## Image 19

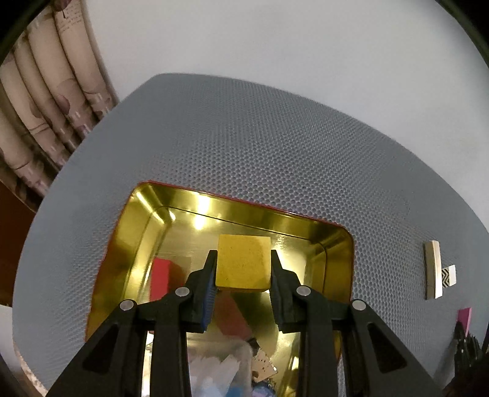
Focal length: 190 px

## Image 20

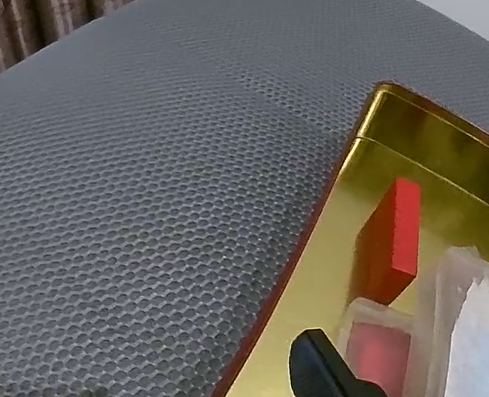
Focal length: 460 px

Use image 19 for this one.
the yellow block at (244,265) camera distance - 4 inches.
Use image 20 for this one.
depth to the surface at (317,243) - 10 inches.
